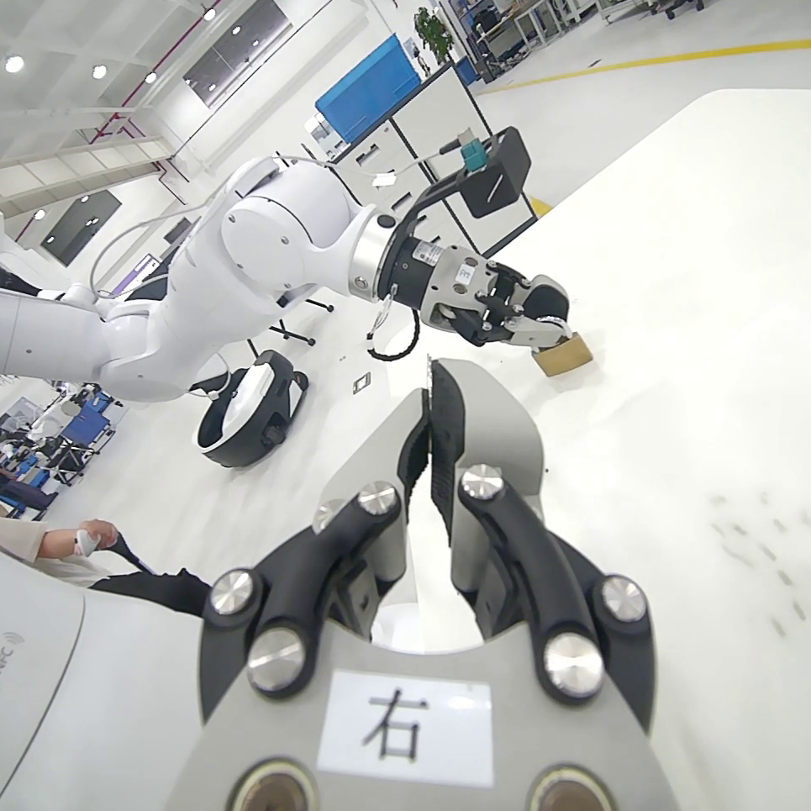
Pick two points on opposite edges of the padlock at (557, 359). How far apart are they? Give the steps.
Physical size ≈ 4.3 cm
Opposite edges: (541, 367), (587, 345)
Size in pixels = √((587 − 541)² + (367 − 345)²) = 51 px
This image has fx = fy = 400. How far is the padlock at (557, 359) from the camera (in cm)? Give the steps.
Distance = focal length × physical size / size in pixels = 400 × 4.3 / 51 = 33.7 cm
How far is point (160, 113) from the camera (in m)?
5.137
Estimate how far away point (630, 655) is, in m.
0.060
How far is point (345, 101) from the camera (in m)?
1.686
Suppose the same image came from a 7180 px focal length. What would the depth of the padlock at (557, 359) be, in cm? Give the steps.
Distance = focal length × physical size / size in pixels = 7180 × 4.3 / 51 = 605.4 cm
